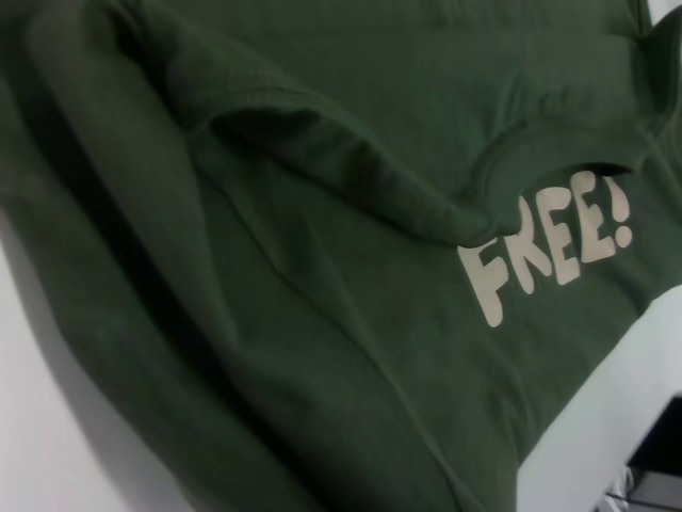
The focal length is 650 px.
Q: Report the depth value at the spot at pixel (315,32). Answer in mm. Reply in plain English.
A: It's roughly 245mm from the lens.
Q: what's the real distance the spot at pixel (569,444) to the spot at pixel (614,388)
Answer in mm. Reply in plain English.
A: 71mm or so.
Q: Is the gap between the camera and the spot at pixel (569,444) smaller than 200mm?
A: nope
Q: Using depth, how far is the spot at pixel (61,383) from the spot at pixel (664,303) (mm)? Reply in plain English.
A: ~439mm
